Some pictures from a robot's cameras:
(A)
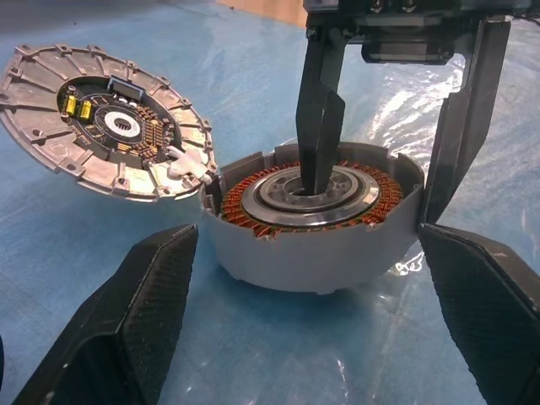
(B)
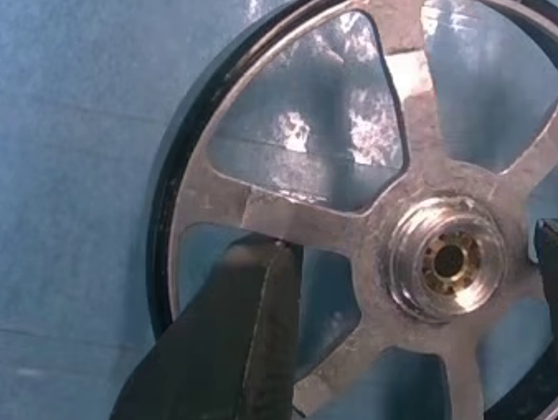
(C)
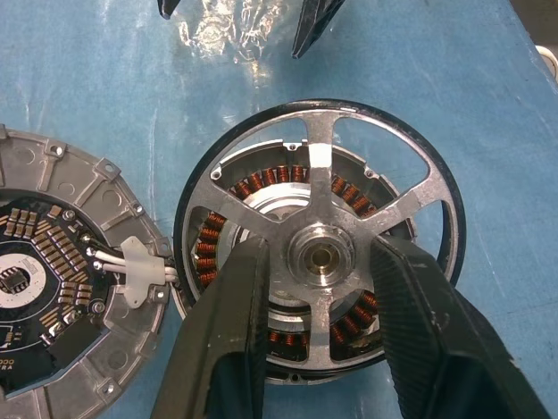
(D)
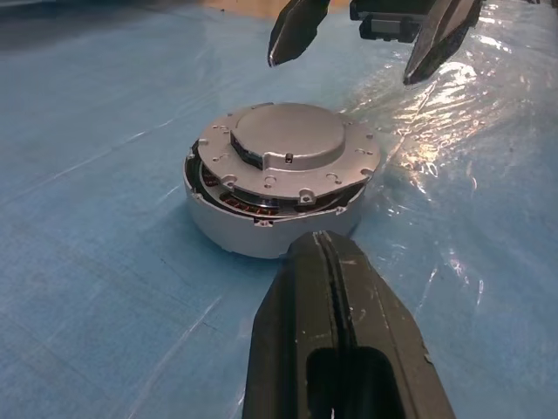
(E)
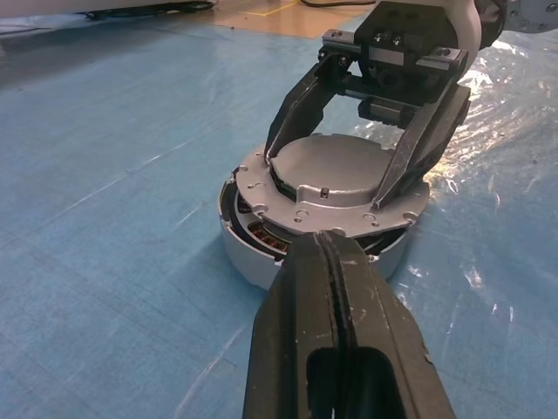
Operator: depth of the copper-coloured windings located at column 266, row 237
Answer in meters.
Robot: 0.147 m
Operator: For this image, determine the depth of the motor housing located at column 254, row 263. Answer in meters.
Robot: 0.147 m
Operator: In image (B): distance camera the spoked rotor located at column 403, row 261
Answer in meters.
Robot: 0.098 m
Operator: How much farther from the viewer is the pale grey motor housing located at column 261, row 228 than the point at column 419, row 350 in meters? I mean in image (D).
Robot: 0.083 m
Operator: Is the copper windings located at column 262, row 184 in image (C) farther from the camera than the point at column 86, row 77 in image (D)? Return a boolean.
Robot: False
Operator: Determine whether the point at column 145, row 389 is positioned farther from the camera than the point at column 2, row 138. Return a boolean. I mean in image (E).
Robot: False
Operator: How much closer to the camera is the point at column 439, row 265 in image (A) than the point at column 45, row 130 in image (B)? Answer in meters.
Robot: 0.029 m
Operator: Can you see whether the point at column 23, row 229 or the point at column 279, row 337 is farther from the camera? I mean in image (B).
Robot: The point at column 23, row 229
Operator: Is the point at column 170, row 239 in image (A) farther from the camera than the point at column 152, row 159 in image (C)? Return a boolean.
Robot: False
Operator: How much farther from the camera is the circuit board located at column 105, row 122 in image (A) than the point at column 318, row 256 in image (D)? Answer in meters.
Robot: 0.066 m
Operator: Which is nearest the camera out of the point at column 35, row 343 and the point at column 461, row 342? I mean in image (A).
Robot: The point at column 461, row 342
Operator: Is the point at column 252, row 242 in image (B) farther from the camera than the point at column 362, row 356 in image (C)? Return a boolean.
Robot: False
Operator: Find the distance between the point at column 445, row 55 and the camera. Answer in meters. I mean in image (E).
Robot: 0.164 m
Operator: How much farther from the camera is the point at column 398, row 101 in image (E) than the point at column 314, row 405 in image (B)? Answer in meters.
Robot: 0.084 m
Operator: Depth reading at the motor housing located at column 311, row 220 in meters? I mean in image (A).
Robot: 0.125 m
